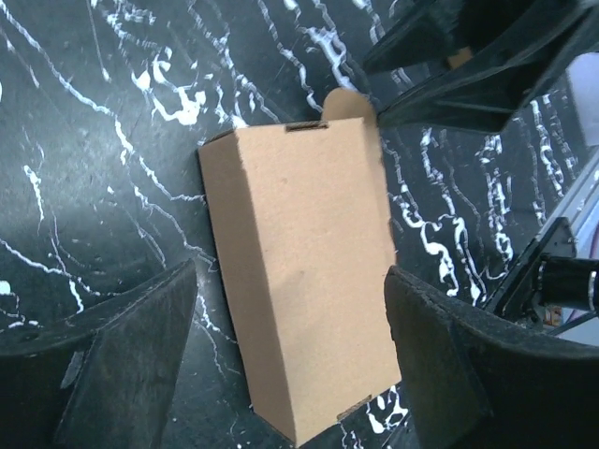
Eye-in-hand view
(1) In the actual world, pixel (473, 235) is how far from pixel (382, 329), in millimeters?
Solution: 208 millimeters
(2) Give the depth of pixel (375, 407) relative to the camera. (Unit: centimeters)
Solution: 31.4 centimeters
